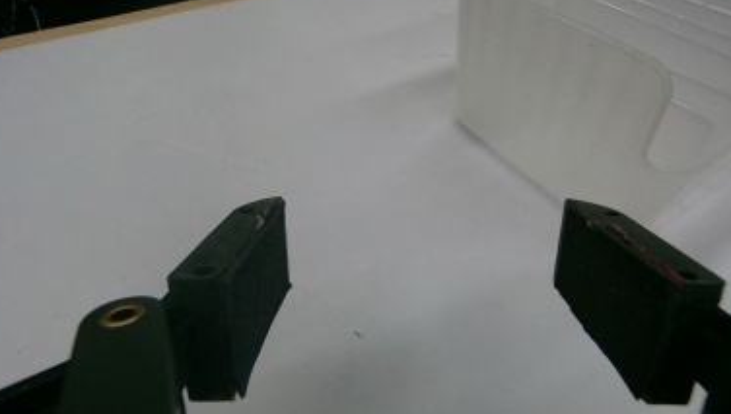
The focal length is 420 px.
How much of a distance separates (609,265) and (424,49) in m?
0.296

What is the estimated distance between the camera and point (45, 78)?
319mm

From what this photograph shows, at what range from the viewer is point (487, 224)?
0.215 metres

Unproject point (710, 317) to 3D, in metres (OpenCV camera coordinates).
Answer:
(0.056, 0.018, 0.066)

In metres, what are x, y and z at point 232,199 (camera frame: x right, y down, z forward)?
(-0.072, -0.004, 0.232)

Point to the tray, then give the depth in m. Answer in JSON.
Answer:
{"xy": [556, 115], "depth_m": 0.194}

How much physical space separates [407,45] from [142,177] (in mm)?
225

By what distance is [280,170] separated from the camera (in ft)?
0.812

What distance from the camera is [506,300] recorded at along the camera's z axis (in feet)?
0.607

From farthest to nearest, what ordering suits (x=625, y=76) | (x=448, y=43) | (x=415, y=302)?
(x=448, y=43) → (x=415, y=302) → (x=625, y=76)

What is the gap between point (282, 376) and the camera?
166 millimetres

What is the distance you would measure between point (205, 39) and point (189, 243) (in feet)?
0.729

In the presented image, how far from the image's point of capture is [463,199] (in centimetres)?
22.8

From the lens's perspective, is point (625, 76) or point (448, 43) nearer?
point (625, 76)

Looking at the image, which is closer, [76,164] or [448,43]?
[76,164]

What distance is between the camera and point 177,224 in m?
0.221

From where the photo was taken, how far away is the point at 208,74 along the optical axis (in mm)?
320

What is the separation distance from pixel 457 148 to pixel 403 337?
0.128m
